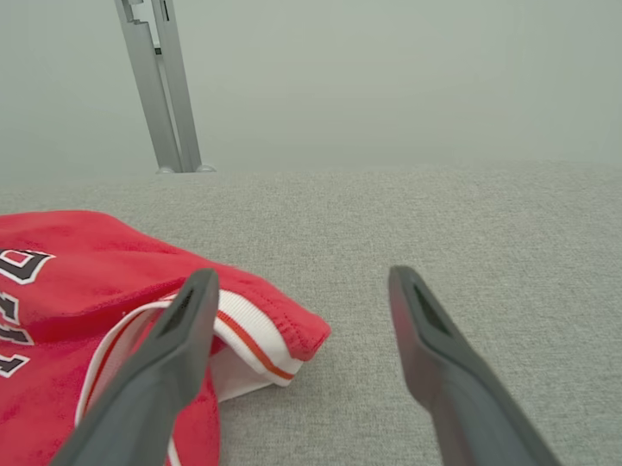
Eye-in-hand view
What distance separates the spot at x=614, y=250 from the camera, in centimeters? Approx. 30.6 centimeters
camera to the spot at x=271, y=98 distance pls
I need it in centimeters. Approx. 68.0 centimeters
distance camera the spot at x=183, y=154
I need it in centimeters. Approx. 72.7 centimeters
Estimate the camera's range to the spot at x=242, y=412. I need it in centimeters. Approx. 19.6 centimeters
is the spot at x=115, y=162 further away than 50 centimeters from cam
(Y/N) Y
